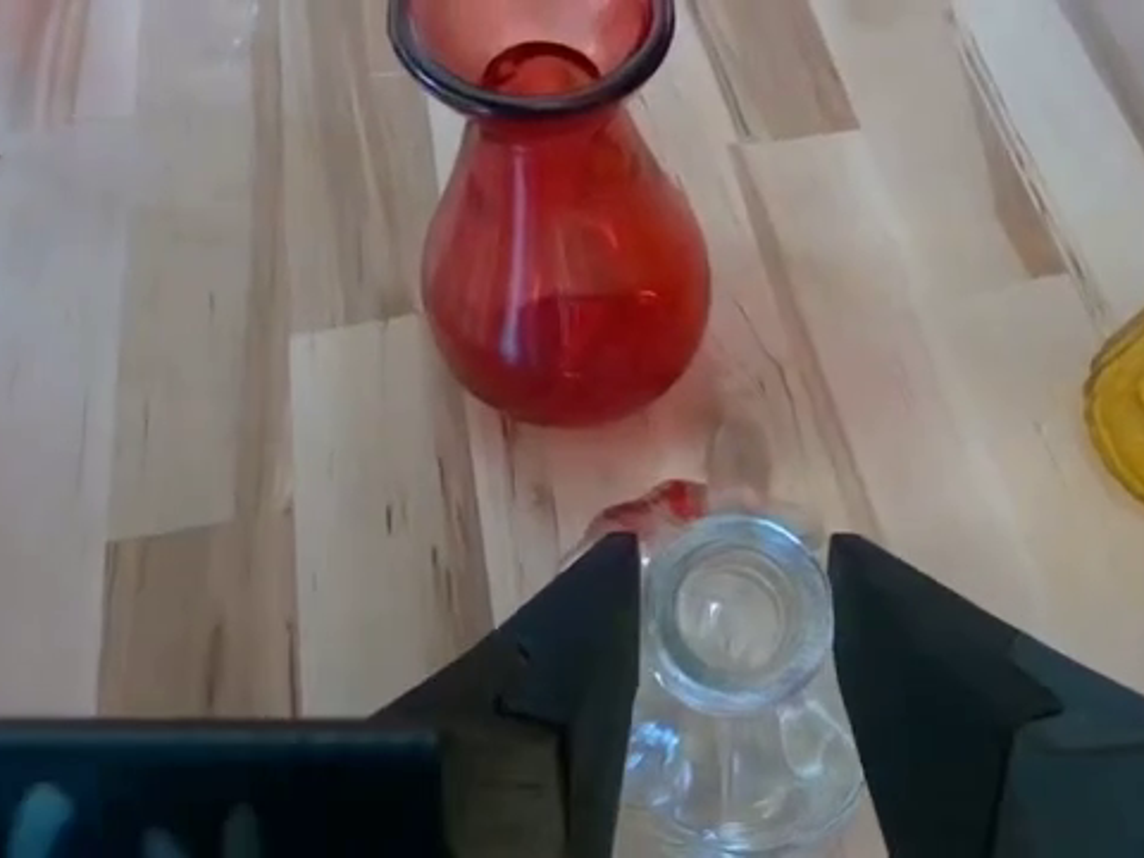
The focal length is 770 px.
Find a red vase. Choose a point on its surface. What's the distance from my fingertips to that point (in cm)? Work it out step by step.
Where the fingertips would meet: at (746, 570), depth ≈ 11.0 cm
Red vase: at (566, 251), depth ≈ 14.6 cm
Forward = object depth - fingertip depth = 14.6 - 11.0 = 3.6 cm
Right of the fingertips ≈ -3.1 cm
Down from the fingertips ≈ -5.4 cm
Total distance = sqrt(forward^2 + right^2 + down^2) = sqrt(3.6^2 + (-3.1)^2 + (-5.4)^2) = 7.2 cm
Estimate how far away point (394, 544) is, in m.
0.19
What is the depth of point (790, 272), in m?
0.22
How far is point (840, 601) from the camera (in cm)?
9.8
